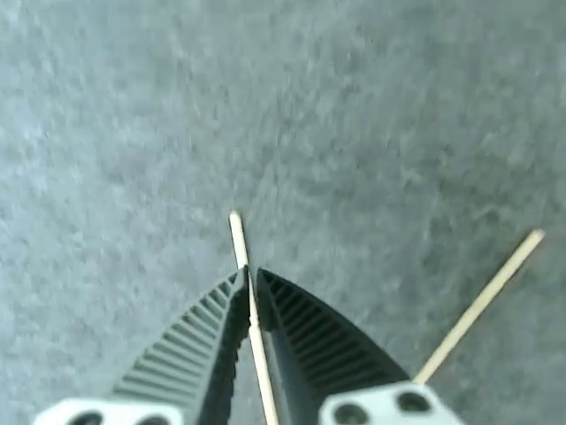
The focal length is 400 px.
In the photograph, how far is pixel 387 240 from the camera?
20.5 cm

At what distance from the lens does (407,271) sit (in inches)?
8.16

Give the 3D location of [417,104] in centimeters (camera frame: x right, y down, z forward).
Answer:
(6.8, -5.3, 19.8)

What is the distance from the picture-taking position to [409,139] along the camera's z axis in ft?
0.654

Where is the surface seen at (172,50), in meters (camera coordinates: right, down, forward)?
(-0.052, -0.077, 0.191)

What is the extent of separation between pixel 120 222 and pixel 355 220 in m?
0.118

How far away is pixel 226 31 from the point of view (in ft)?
0.626

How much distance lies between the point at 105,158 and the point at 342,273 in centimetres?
13.1

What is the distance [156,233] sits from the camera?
0.657 feet

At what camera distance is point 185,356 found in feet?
0.292

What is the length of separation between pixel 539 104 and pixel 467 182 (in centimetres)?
5.3

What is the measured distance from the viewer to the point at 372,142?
19.9 centimetres

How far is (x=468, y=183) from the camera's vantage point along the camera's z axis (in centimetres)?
20.3

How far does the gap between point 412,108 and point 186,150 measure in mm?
114

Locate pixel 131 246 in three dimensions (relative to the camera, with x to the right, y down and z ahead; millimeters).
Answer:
(-75, 17, 201)

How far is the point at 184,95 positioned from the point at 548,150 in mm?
184

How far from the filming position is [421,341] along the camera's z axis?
0.212 metres

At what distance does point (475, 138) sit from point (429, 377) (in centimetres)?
12.8
